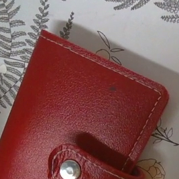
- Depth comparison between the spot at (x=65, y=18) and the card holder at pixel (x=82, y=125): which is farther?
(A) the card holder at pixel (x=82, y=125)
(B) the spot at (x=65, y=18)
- (B) the spot at (x=65, y=18)
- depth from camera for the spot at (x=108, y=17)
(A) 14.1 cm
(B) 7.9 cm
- (A) 14.1 cm
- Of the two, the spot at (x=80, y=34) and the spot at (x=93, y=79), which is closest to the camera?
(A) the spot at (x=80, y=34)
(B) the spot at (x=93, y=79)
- (B) the spot at (x=93, y=79)
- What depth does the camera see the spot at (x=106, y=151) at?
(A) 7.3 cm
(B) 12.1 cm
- (B) 12.1 cm
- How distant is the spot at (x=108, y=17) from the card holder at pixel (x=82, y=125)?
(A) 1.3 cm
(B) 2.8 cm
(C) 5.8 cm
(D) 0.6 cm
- (C) 5.8 cm
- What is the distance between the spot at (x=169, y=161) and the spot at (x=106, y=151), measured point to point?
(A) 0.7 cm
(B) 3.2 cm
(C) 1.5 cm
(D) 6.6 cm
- (B) 3.2 cm
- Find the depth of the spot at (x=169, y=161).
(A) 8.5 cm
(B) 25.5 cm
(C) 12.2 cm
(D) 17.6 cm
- (C) 12.2 cm
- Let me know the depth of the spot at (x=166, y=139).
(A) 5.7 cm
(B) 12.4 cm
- (B) 12.4 cm
